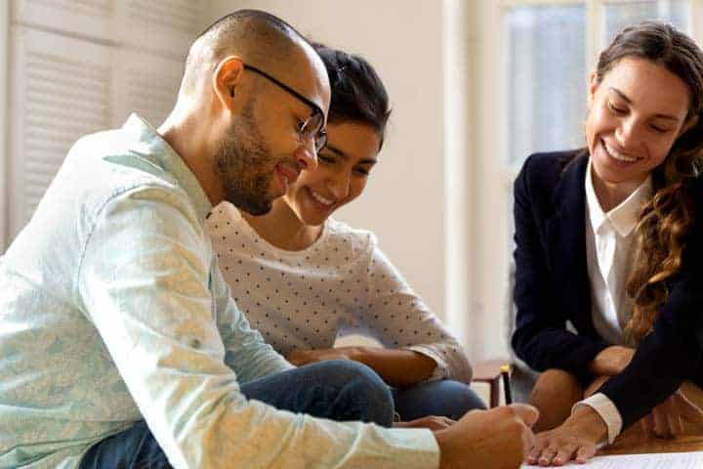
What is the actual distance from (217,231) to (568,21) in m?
1.91

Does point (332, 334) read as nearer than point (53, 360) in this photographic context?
No

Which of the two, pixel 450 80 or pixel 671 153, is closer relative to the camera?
pixel 671 153

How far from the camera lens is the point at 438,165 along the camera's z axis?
3.70m

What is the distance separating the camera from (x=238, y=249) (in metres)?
2.25

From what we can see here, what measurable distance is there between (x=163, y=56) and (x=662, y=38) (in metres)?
1.96

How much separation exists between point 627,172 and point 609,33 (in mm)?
1558

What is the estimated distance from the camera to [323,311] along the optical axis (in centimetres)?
233

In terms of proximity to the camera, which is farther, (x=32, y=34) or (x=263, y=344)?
(x=32, y=34)

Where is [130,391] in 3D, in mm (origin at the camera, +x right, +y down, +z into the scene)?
(-269, 191, 1375)

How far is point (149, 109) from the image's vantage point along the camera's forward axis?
3.67 meters

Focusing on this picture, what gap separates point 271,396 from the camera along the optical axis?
1.47 m

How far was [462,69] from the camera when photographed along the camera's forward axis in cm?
374

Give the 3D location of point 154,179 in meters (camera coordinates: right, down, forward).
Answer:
(-0.24, -0.07, 1.36)

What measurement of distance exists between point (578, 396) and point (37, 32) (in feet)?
5.98

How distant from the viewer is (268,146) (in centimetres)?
149

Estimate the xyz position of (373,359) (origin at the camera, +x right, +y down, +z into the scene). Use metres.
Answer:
(0.04, 0.25, 2.25)

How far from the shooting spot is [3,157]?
3006mm

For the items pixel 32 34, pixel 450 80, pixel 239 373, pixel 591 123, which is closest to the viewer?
pixel 239 373

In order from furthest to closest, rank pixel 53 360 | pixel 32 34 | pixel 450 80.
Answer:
1. pixel 450 80
2. pixel 32 34
3. pixel 53 360

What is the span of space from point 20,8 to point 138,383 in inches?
82.0

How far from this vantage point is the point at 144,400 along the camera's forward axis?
1.27 m

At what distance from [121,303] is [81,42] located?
2215 mm
